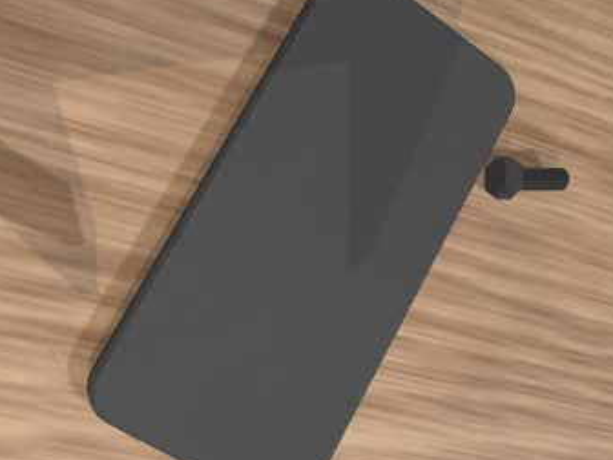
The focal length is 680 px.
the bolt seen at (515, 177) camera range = 22.7 centimeters
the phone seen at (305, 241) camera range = 20.5 centimeters
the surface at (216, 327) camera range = 19.3 centimeters
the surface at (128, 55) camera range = 19.5 centimeters
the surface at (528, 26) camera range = 24.6 centimeters
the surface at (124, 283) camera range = 19.2 centimeters
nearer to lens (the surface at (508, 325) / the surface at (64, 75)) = The surface at (64, 75)
